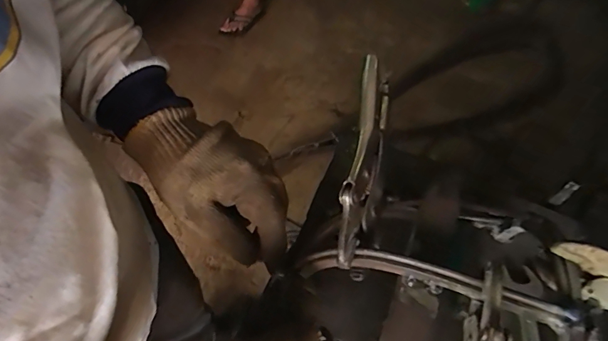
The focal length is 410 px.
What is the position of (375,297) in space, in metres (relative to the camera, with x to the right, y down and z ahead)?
(0.064, 0.115, 0.371)

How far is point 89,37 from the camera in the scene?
0.995 ft

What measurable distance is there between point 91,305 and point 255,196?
5.08 inches

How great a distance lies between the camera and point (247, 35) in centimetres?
170.3

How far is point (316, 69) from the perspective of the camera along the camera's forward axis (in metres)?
1.666

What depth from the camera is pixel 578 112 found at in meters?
1.502

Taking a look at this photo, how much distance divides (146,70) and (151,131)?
5.0 cm

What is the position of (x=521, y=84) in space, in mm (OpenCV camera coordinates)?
(849, -337, 1623)

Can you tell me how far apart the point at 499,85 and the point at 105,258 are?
172.7cm

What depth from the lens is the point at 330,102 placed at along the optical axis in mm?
1552

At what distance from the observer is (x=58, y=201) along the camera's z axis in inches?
8.93

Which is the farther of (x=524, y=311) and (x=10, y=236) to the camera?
(x=524, y=311)

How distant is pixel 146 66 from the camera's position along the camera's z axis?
0.312 m

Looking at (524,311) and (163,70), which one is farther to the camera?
(163,70)

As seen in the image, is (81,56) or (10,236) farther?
(81,56)

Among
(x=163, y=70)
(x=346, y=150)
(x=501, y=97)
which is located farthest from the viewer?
(x=501, y=97)

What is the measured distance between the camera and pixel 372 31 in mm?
1797

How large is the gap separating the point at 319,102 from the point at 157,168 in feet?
4.271

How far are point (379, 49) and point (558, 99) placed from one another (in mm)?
701

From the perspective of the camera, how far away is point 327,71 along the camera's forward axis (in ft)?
5.417

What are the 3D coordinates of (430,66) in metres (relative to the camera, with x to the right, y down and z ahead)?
(0.581, -0.479, 1.884)

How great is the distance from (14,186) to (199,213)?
126 mm

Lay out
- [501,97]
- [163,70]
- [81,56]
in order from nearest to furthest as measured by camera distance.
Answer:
[81,56] < [163,70] < [501,97]
